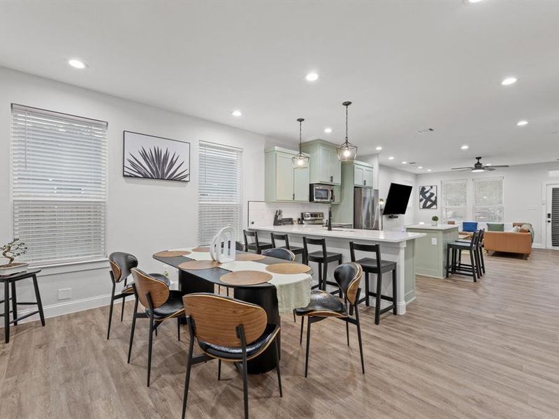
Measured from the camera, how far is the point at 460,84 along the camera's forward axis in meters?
3.23

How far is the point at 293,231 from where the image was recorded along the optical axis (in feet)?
14.2

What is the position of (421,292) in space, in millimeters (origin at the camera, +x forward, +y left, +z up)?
(4154, -2122, -1238)

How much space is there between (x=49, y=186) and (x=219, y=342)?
3.01m

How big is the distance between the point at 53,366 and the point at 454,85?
190 inches

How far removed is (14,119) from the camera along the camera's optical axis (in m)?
3.04

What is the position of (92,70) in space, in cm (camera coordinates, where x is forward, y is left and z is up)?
(301, 200, 149)

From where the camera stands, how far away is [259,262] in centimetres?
256

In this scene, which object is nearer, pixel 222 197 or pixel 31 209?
pixel 31 209

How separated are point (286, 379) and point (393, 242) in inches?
77.6

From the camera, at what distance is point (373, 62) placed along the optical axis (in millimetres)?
2788

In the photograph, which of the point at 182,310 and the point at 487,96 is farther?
the point at 487,96

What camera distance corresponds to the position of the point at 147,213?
3955mm

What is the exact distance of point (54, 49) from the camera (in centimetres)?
262

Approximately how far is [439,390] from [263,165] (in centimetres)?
428

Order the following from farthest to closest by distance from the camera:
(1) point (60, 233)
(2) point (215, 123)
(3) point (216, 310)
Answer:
(2) point (215, 123)
(1) point (60, 233)
(3) point (216, 310)

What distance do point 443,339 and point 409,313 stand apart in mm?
647

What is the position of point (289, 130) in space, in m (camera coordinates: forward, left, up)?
(5.17, -0.19, 1.46)

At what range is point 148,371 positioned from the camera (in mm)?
1986

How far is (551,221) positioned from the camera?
28.2ft

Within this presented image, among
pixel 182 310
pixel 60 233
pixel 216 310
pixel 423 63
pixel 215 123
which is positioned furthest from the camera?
pixel 215 123

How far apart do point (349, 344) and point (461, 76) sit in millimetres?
3055

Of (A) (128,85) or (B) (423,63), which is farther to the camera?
(A) (128,85)
